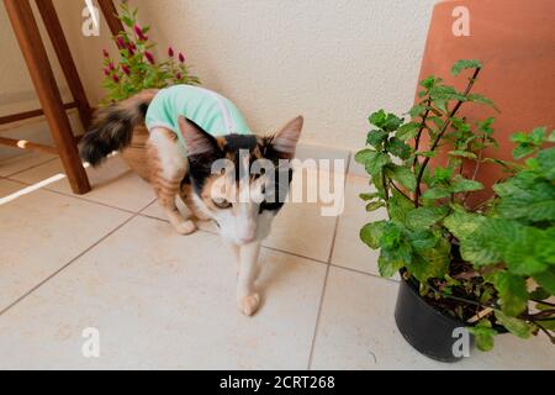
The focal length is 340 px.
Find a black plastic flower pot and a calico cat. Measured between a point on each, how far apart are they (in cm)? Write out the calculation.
Black plastic flower pot: at (427, 326), depth ≈ 36.6 cm
Calico cat: at (189, 162), depth ≈ 44.4 cm
Offset across the image ≈ 33.4 cm
Depth offset = 44.4 − 36.6 = 7.8 cm
Distance = √(offset across the image² + depth offset²) = √(33.4² + 7.8²) = 34.3 cm
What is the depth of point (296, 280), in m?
0.488
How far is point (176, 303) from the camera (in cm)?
44.6
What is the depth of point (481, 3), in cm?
35.4
